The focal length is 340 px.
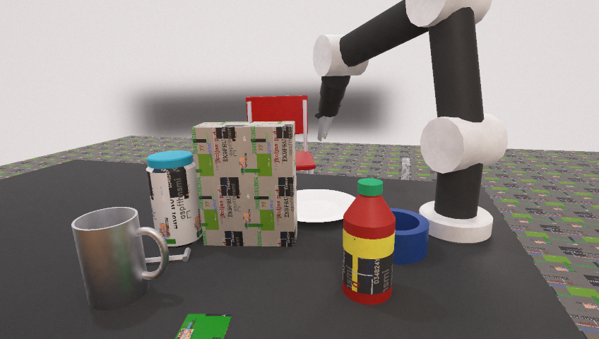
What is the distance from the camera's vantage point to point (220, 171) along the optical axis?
54.4 centimetres

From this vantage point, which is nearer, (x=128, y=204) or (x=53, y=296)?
(x=53, y=296)

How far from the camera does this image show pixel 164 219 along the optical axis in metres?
0.558

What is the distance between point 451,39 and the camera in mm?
541

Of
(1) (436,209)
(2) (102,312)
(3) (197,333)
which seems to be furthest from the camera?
(1) (436,209)

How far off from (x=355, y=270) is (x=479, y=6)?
0.458 meters

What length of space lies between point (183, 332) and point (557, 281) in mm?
1907

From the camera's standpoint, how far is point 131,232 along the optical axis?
0.424m

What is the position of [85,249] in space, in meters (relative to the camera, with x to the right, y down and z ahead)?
(-0.253, 0.094, 0.404)

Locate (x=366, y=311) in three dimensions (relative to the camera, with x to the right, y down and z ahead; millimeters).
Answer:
(81, 171, 414)

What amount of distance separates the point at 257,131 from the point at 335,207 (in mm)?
282

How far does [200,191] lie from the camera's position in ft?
1.822

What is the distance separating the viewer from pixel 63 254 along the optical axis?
1.849 ft

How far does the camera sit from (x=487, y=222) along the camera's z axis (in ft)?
1.862

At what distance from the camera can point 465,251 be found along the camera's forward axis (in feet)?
1.785

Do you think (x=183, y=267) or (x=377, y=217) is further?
(x=183, y=267)

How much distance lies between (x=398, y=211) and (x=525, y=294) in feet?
0.683
